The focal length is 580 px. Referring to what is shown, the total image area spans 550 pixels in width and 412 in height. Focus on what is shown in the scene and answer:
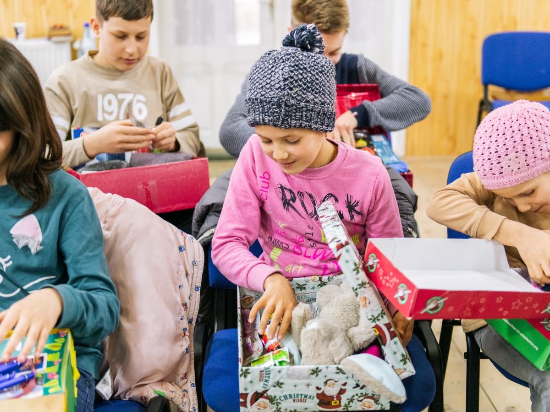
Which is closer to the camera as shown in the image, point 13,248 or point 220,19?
point 13,248

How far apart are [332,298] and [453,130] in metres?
3.50

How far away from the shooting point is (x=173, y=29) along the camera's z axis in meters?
4.03

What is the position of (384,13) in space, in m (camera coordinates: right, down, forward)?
(0.77, -1.35, 4.05)

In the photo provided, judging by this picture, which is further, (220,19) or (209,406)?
(220,19)

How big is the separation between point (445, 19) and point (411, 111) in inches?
94.6

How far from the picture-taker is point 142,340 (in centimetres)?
111

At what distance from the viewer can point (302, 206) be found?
4.18 feet

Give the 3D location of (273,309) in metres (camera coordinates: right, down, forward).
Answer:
(0.00, 0.19, 1.05)

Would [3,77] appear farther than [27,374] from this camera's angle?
Yes

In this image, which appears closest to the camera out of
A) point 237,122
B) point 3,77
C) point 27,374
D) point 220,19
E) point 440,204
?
point 27,374

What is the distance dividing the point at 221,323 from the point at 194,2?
315 cm

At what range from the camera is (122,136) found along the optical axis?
5.30ft

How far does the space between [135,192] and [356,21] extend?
2976 mm

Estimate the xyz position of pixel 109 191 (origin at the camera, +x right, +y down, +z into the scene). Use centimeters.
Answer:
(-42, -4, 147)

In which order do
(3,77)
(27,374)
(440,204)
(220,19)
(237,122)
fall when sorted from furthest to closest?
1. (220,19)
2. (237,122)
3. (440,204)
4. (3,77)
5. (27,374)

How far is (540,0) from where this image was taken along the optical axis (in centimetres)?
403

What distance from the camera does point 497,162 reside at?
112 centimetres

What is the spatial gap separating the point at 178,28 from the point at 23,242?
10.7ft

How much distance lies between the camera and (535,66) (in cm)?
377

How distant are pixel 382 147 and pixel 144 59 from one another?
35.6 inches

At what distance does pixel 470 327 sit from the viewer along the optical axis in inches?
49.3

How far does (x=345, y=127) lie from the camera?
71.4 inches
